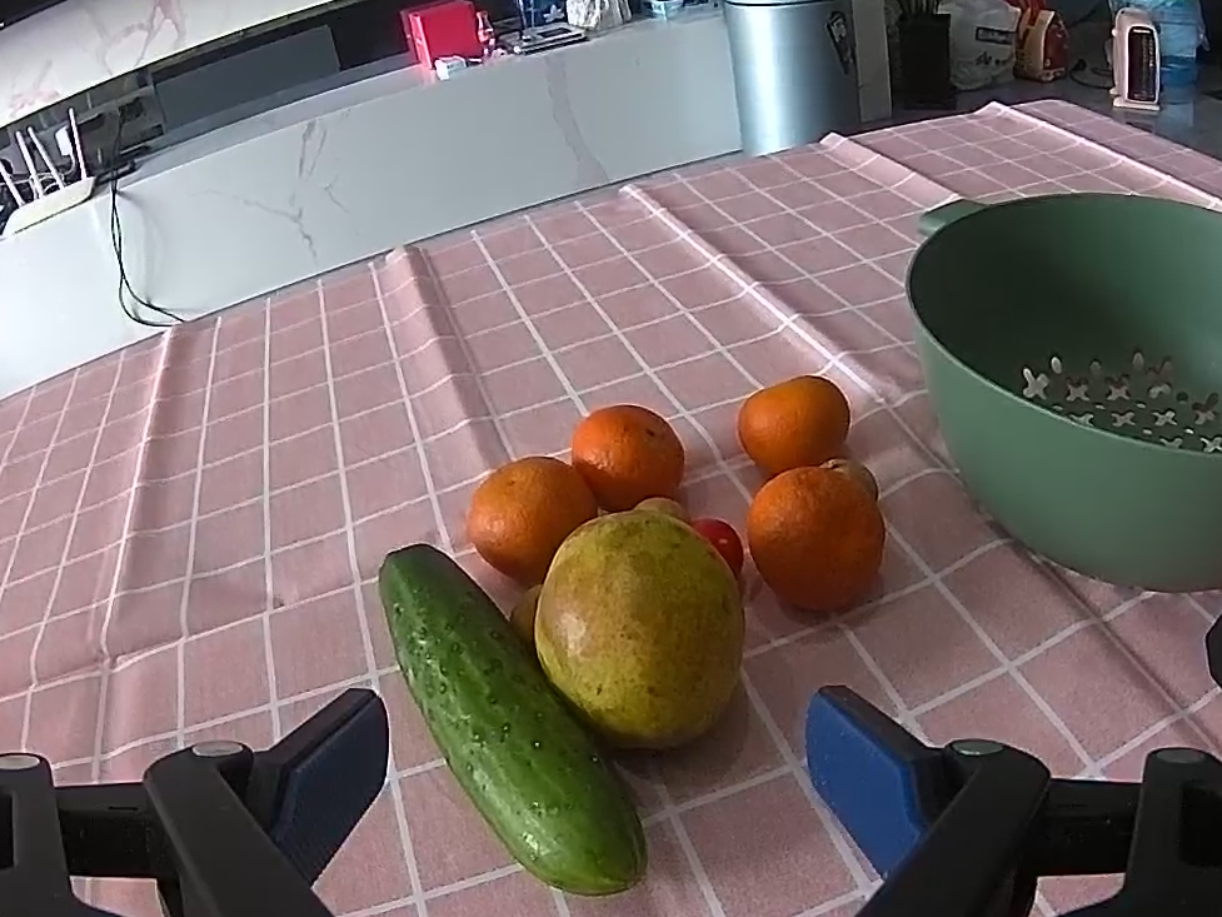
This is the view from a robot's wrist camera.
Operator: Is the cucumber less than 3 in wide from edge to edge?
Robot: yes
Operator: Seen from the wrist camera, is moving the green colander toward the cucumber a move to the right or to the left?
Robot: left
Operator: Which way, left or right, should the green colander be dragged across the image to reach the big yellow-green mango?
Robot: left
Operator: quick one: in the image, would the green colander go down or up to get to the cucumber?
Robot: down
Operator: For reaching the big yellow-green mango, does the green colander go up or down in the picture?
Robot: down
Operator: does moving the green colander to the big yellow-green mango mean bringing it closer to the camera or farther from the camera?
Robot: closer
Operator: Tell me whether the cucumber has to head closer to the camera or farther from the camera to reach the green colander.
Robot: farther
